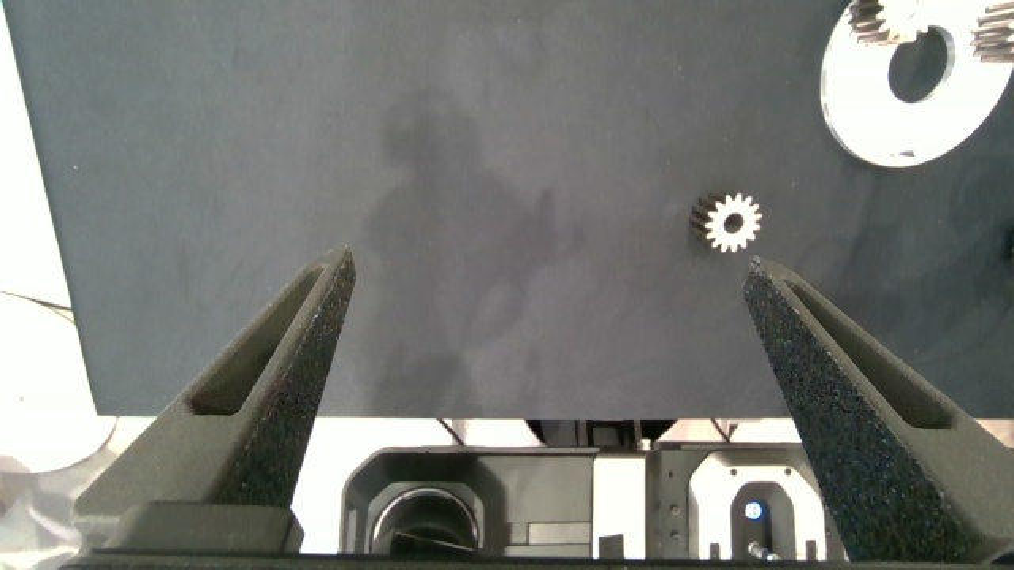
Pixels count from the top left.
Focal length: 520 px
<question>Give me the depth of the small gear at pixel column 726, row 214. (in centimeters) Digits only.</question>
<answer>35.7</answer>
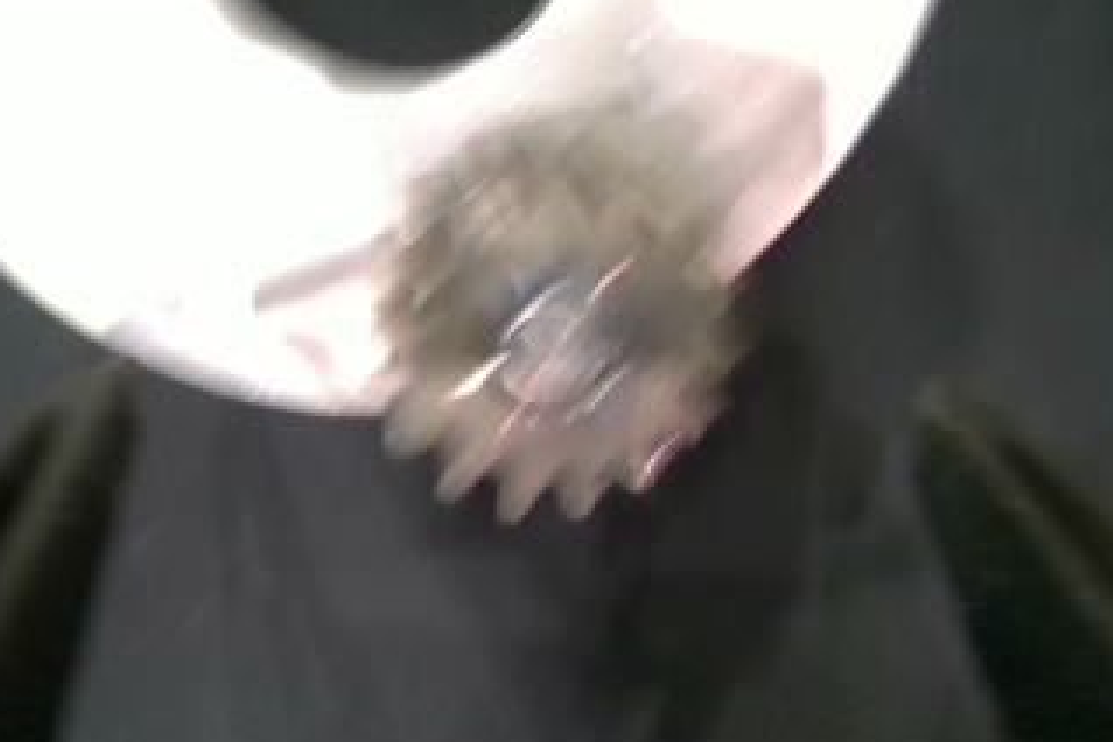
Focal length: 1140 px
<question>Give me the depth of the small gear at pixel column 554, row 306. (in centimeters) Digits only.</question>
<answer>11.2</answer>
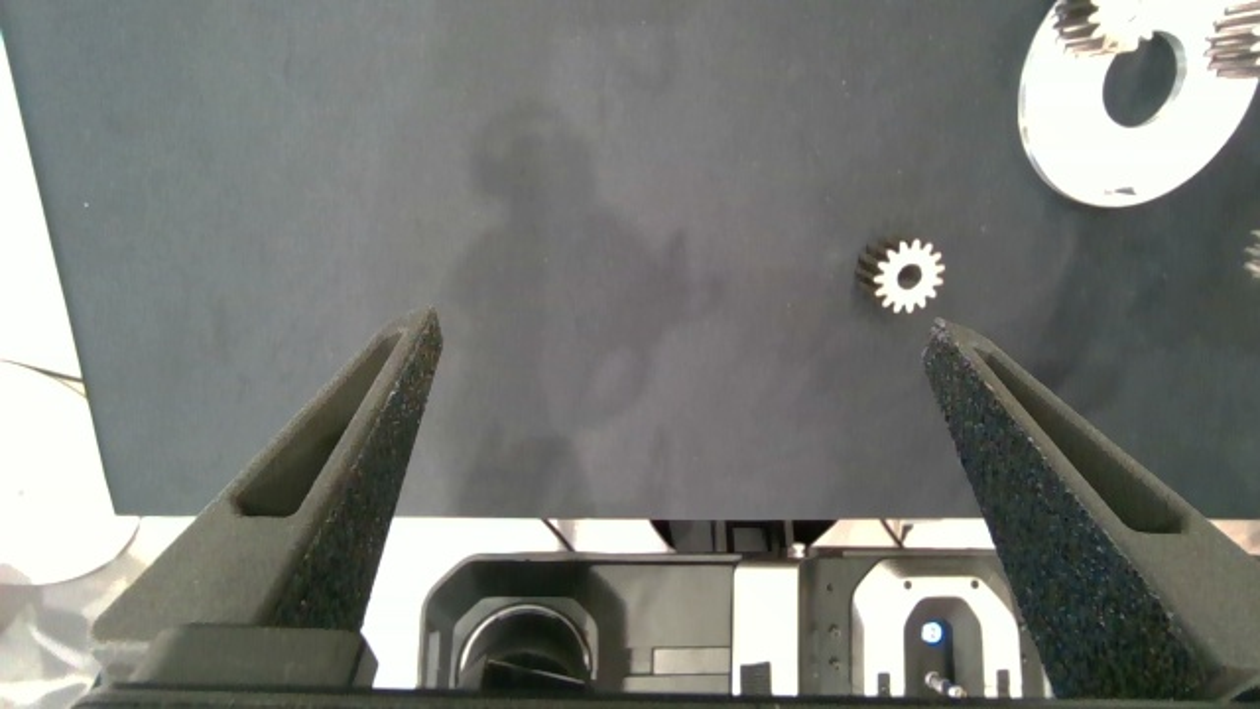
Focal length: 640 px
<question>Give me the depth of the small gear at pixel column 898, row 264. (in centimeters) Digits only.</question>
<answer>35.7</answer>
